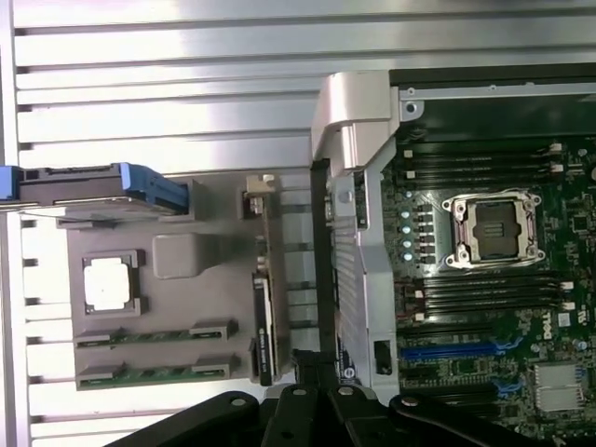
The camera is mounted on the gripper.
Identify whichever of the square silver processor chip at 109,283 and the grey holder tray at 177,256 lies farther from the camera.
square silver processor chip

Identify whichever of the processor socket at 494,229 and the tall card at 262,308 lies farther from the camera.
processor socket

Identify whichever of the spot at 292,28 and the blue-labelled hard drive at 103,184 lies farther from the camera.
spot at 292,28

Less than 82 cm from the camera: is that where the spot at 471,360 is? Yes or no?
Yes.

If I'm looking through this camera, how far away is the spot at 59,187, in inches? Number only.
8.8

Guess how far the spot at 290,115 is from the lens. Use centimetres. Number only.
38.5

